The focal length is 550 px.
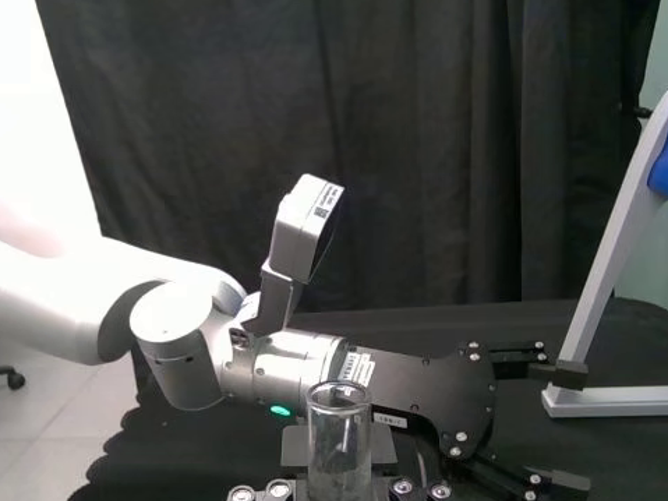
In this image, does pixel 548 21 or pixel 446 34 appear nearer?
pixel 548 21

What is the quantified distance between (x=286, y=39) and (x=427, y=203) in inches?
17.45

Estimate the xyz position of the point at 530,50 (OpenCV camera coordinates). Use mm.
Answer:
(275, -280, 782)

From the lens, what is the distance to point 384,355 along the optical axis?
360mm

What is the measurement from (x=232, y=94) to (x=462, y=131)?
0.505 m

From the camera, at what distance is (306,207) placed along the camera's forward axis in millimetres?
267

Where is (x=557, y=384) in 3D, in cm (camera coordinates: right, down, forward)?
(14.0, 8.4, 35.2)

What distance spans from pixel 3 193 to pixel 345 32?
1681 mm

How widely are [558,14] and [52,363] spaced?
2119 millimetres

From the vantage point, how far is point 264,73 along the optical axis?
1.161 meters

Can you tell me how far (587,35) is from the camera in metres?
0.763

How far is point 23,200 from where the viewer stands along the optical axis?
2.088m

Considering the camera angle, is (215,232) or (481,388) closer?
(481,388)

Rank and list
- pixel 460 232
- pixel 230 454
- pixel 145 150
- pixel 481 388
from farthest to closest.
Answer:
pixel 145 150 → pixel 460 232 → pixel 230 454 → pixel 481 388

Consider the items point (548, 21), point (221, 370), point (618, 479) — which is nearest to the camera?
point (221, 370)

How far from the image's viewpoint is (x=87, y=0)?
1.203 m

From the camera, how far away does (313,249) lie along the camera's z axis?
0.268 m

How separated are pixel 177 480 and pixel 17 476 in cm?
137.7

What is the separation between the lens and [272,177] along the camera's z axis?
1.235m

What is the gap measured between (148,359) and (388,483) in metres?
0.269

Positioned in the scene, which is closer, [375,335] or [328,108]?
[375,335]

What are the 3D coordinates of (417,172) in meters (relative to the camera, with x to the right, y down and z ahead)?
(0.170, -0.160, 1.139)

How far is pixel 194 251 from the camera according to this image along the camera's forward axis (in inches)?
52.82
